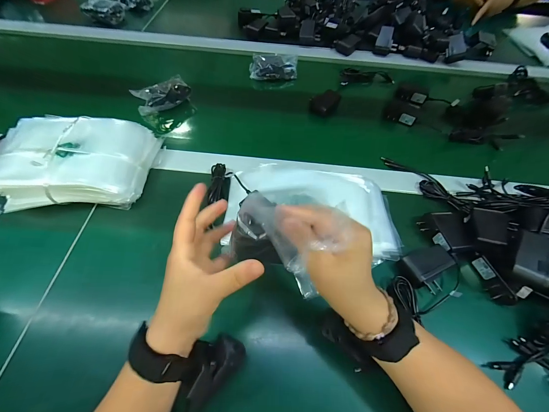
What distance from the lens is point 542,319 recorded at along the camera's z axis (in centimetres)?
34.3

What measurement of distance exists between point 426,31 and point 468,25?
0.306m

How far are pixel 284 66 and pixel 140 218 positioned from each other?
20.27 inches

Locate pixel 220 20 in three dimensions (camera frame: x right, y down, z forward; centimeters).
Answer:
(-24.9, -85.9, 115.4)

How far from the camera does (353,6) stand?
83.9cm

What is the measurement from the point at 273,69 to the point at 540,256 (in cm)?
63.0

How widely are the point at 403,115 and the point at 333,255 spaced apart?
50.5 centimetres

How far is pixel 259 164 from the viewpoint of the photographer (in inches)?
18.77

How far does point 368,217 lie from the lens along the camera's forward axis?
40.0cm

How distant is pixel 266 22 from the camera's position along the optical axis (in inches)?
29.71

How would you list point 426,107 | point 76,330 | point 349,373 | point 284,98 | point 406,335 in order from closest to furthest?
1. point 406,335
2. point 349,373
3. point 76,330
4. point 426,107
5. point 284,98

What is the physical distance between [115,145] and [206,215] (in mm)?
278

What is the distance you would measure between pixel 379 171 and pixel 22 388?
0.612 m

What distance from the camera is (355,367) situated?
311 millimetres

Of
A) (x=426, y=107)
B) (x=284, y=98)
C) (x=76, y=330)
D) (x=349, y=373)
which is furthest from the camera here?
(x=284, y=98)

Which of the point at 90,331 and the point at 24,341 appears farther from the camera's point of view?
the point at 90,331

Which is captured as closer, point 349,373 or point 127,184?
point 349,373

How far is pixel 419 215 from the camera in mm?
433

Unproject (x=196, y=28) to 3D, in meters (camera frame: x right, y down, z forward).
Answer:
(-0.351, -0.800, 1.121)

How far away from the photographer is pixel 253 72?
2.130 ft

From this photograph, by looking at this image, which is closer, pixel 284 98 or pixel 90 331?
pixel 90 331

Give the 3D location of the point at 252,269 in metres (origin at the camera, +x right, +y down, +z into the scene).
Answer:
(-0.019, 0.054, 0.212)

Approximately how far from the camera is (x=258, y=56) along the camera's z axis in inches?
26.46
